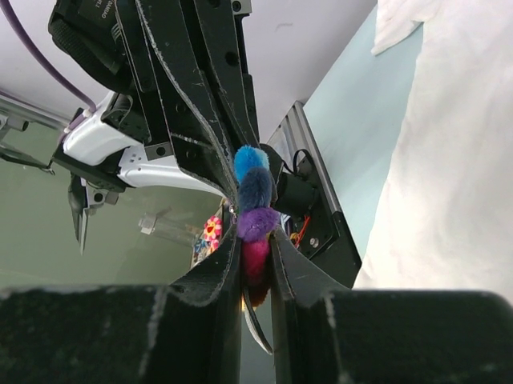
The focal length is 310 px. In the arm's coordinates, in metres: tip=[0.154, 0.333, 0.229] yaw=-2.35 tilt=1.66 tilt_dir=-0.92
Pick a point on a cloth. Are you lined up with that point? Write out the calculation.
Cloth: pixel (442, 231)
Where the gripper would land if lowered straight down: (507, 332)
Gap right in the image ≈ -0.002 m
Gap up in the image ≈ 0.095 m
Image right, in the arm's axes = (cos(yaw), sin(yaw)) = (cos(-2.35), sin(-2.35)) = (-0.703, -0.711)
Image up, in the arm's axes = (-sin(yaw), cos(yaw)) = (0.711, -0.703)
Move = gap right × image right + gap up × image up = -0.002 × (-0.703, -0.711) + 0.095 × (0.711, -0.703) = (0.069, -0.065) m
New position = tip + move = (0.154, 0.333) + (0.069, -0.065) = (0.223, 0.268) m
Distance to move = √(0.069² + (-0.065)²) = 0.095 m
Lined up (within 0.02 m)? 0.095 ≥ 0.02, so no
